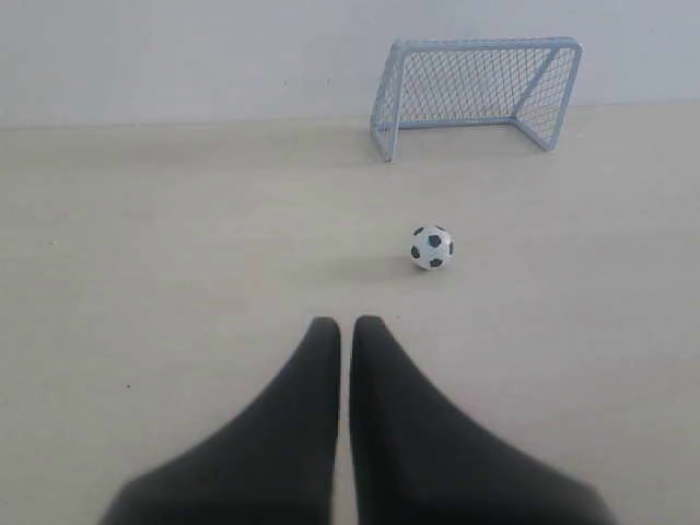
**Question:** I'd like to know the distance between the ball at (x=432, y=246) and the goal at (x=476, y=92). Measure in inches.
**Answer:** 13.1 inches.

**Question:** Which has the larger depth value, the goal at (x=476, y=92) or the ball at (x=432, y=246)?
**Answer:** The goal.

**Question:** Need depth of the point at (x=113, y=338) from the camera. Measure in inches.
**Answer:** 14.2 inches.

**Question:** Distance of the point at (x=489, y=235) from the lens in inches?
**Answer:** 18.8 inches.

